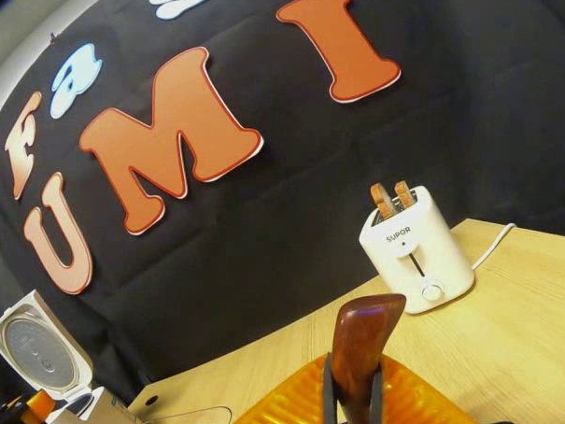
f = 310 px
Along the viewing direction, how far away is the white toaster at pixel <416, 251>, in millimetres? Somewhere near 408 mm.
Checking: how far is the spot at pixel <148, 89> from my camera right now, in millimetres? I'd estimate 612 mm.
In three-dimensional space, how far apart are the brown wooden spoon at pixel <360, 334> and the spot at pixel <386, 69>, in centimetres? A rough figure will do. I'd say 64 cm.
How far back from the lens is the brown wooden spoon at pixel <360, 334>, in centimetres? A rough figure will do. Maybe 10 cm.
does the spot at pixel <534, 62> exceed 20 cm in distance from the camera Yes
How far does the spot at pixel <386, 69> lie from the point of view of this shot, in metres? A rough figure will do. Approximately 0.56 m.
